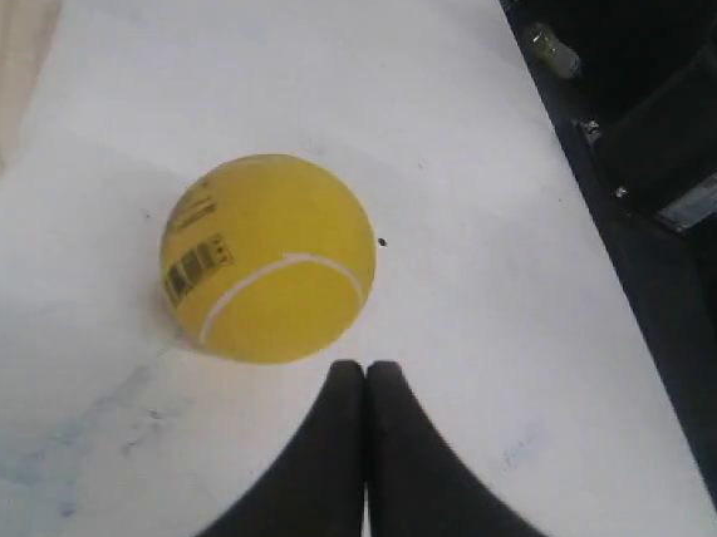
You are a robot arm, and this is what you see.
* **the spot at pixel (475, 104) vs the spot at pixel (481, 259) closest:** the spot at pixel (481, 259)
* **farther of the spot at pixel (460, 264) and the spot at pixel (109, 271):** the spot at pixel (460, 264)
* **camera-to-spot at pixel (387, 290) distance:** 242 mm
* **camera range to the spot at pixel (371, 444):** 90 mm
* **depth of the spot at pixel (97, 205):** 187 mm
